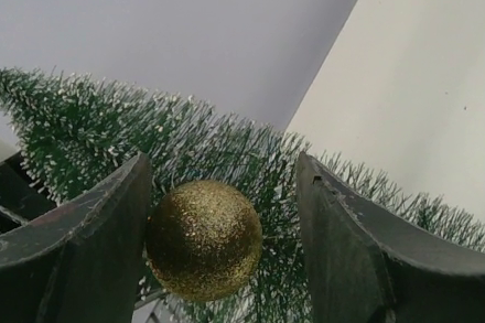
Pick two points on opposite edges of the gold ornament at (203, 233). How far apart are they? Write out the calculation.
Actual size ≈ 3.8 cm
Edge pixels: (203, 181), (203, 301)
Apparent size = 301 - 181 = 120 px
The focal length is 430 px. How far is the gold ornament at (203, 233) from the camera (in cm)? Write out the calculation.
Depth = focal length · actual size / apparent size = 430 · 3.8 / 120 = 13.6 cm
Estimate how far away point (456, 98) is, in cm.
47.8
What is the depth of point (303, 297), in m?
0.182
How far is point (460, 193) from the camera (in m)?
0.415
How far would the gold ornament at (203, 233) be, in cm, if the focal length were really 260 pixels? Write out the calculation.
Depth = focal length · actual size / apparent size = 260 · 3.8 / 120 = 8.2 cm
